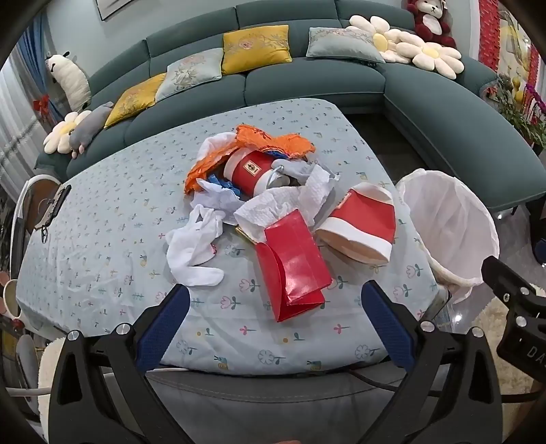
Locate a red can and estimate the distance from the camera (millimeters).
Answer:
(254, 170), 287 millimeters

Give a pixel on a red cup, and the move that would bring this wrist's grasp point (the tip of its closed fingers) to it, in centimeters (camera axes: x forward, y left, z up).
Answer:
(361, 225), offset (8.5, -9.6, 3.1)

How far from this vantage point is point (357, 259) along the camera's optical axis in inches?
8.62

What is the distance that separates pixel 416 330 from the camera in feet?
0.201

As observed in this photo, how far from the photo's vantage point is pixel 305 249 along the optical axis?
19.1cm

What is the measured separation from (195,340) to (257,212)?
0.164m

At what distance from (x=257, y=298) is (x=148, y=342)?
162 mm

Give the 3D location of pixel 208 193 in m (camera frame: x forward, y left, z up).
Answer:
(0.278, 0.089, 0.040)

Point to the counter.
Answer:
[102, 212]

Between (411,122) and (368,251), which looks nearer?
(368,251)

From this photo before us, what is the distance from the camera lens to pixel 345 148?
34.2 cm

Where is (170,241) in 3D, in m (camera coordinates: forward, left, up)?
(0.264, 0.143, -0.027)

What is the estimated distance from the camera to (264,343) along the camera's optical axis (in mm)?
187

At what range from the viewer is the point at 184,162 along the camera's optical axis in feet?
1.334

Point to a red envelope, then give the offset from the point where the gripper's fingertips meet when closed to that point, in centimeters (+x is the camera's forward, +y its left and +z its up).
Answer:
[293,266], offset (5.8, -1.8, -0.6)

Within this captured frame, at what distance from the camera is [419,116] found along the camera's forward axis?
57.5 centimetres

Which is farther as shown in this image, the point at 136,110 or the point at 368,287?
the point at 136,110

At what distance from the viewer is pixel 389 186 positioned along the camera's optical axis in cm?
27.7

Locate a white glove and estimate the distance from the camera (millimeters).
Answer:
[194,246], 243 millimeters

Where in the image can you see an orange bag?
(273, 140)

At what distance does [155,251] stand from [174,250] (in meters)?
0.063

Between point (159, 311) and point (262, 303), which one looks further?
point (262, 303)

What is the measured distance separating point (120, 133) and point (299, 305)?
4.138ft
